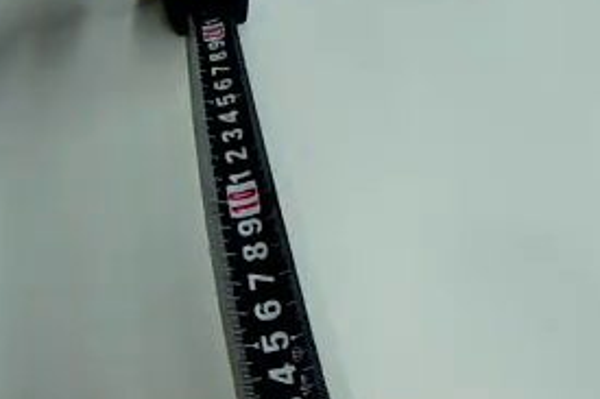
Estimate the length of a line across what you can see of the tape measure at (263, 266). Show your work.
Physical size ≈ 2.4 cm
Endpoints: (217, 279), (293, 259)
Apparent size = √((293 − 217)² + (279 − 259)²) = 79 px
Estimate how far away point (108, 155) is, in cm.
17.8
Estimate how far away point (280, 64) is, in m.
0.199
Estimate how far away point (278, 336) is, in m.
0.124
